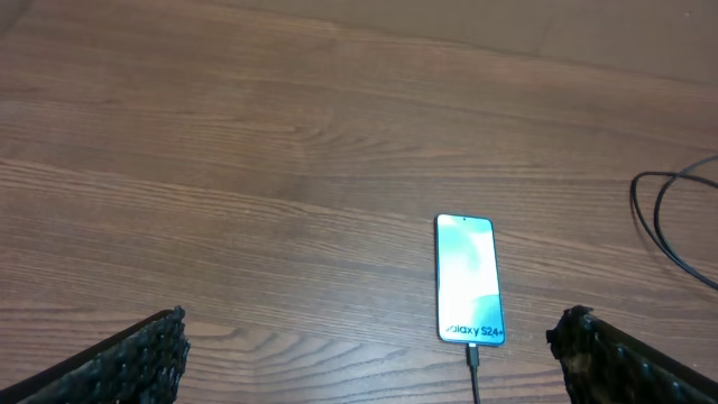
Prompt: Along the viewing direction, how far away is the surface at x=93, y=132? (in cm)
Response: 48.7 cm

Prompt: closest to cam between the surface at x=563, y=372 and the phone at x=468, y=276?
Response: the surface at x=563, y=372

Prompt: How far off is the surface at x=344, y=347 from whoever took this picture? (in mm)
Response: 391 mm

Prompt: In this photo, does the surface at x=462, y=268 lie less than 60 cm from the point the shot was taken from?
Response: yes

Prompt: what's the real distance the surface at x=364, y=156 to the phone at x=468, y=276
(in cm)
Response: 21.3 cm

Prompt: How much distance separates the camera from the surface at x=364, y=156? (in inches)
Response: 20.3 in

